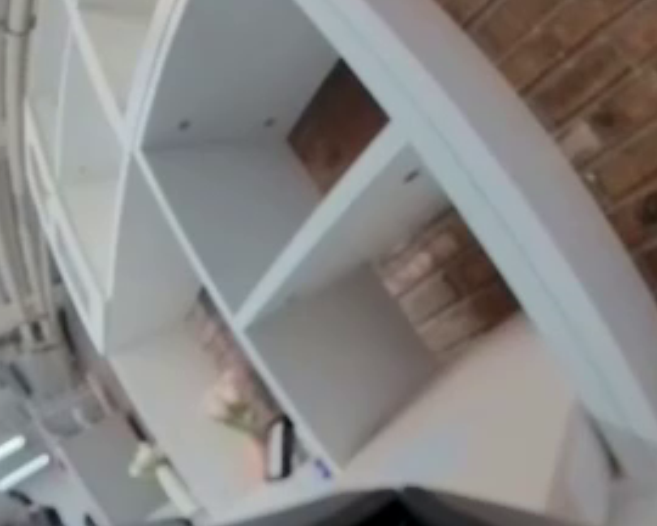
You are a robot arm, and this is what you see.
camera-to-spot at pixel (x=412, y=30) distance: 21 cm
more distant of the spot at pixel (x=546, y=108) / the spot at pixel (x=186, y=495): the spot at pixel (x=186, y=495)
depth at the spot at pixel (x=183, y=291): 91 cm
the spot at pixel (x=171, y=400) → the spot at pixel (x=183, y=291) length: 30 cm
measured depth of the spot at pixel (x=125, y=64): 48 cm
the spot at pixel (x=171, y=400) camera depth: 93 cm
measured distance the spot at pixel (x=186, y=495) to the spot at pixel (x=412, y=30): 153 cm
